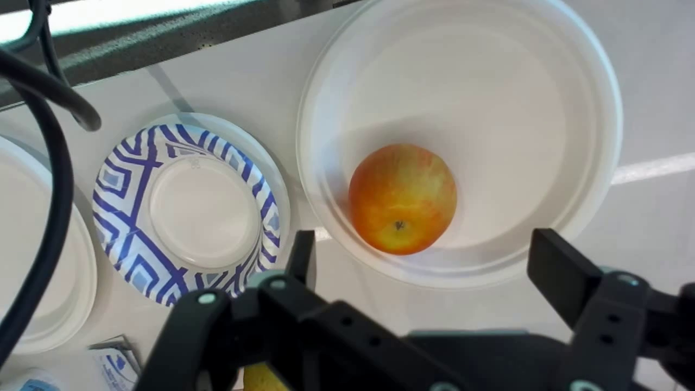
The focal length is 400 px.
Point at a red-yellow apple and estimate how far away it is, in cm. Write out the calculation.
Pixel: (402, 197)
Edge pixels: (402, 144), (402, 254)
Apparent size = 254 - 144 = 110 px
Physical size ≈ 7.5 cm
Depth = focal length * physical size / apparent size = 400 * 7.5 / 110 = 27.3 cm
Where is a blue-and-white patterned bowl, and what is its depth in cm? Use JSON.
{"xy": [203, 212], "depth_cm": 34.0}
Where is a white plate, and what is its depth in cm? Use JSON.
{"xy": [510, 114], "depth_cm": 28.4}
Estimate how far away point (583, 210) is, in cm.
28.4
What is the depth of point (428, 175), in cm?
25.6
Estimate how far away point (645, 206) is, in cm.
28.9
